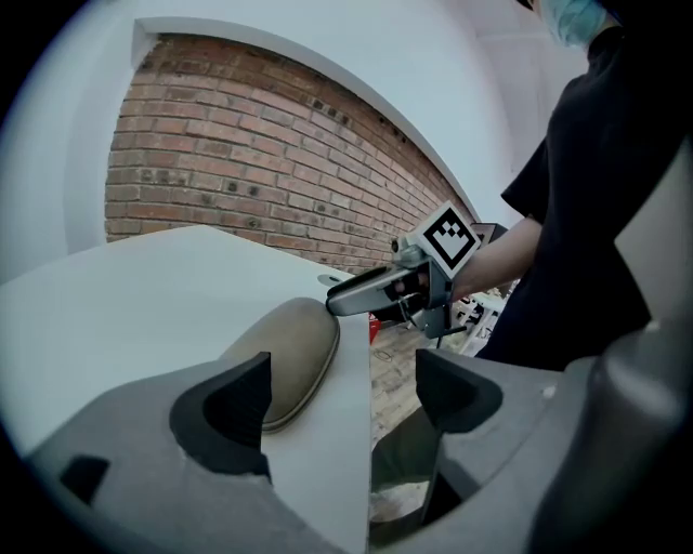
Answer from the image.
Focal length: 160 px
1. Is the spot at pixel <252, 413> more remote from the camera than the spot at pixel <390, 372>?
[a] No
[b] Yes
[a]
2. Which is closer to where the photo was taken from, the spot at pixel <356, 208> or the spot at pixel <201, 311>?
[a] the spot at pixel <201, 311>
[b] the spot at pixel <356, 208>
[a]
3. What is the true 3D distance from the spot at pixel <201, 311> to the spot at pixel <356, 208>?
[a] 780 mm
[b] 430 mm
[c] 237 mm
[a]
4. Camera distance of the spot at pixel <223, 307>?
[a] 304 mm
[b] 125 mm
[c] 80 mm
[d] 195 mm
[d]
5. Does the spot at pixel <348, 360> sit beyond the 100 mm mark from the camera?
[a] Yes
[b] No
[a]
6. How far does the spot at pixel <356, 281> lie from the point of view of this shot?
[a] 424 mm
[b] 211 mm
[b]
